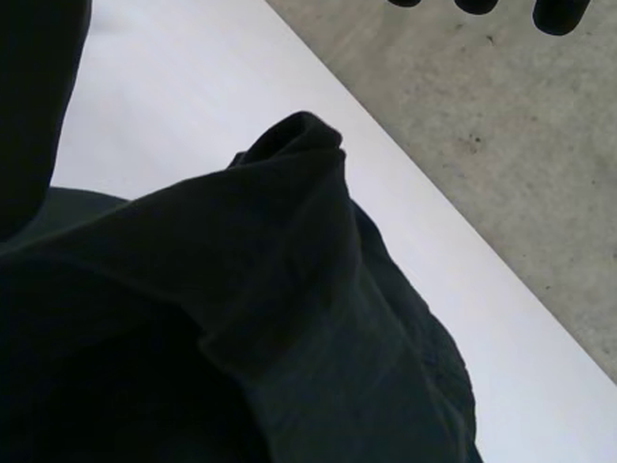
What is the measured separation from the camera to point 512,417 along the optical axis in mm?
468

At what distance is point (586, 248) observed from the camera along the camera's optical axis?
613 mm

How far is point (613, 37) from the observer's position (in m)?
0.538

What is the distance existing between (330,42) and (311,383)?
625 mm

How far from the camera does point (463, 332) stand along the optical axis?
0.523 meters

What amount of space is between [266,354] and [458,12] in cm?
58.5

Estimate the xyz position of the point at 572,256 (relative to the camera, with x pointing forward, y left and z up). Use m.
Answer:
(0.622, -0.306, -0.029)

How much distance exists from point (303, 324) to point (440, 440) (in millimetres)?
67

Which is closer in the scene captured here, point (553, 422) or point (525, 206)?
point (553, 422)

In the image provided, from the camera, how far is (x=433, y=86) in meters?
0.644

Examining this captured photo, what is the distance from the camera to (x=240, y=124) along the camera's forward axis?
19.74 inches

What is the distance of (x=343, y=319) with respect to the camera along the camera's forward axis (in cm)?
15.2

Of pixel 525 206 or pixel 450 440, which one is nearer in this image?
pixel 450 440

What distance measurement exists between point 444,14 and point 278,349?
0.584 meters

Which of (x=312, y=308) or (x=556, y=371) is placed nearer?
(x=312, y=308)

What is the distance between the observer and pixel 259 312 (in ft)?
0.415

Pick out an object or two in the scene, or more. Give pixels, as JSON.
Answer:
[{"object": "navy shorts", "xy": [230, 349]}]

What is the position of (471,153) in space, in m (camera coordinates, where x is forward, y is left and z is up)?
(0.645, -0.198, 0.095)
